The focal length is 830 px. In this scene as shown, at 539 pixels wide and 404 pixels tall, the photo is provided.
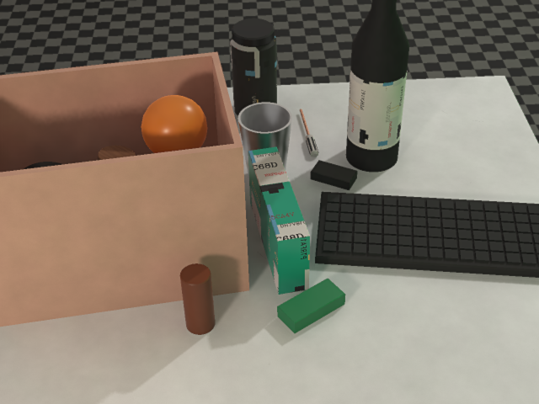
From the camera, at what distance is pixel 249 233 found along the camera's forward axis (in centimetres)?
110.3

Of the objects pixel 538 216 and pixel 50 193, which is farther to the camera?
pixel 538 216

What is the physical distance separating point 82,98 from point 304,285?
358 millimetres

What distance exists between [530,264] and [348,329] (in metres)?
0.247

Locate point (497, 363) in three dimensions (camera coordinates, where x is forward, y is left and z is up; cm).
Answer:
(93.4, -25.5, -18.1)

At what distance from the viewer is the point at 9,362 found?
947 millimetres

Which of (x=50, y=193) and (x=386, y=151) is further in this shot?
(x=386, y=151)

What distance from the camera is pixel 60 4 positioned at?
3217 mm

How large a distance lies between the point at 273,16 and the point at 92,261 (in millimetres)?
2311

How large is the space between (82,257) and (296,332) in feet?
0.855

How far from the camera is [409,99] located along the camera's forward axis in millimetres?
1337

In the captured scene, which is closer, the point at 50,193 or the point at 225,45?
the point at 50,193

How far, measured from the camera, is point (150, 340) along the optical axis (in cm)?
96.8

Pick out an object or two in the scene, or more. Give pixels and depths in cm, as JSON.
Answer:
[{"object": "keyboard", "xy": [429, 234], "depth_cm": 107.1}, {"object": "box", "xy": [279, 220], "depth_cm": 98.4}]

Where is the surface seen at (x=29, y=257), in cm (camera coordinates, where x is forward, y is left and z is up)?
(92.6, 26.6, -6.1)

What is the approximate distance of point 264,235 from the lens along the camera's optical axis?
105.5cm

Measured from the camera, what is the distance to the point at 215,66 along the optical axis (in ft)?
3.301

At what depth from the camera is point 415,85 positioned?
1.368 metres
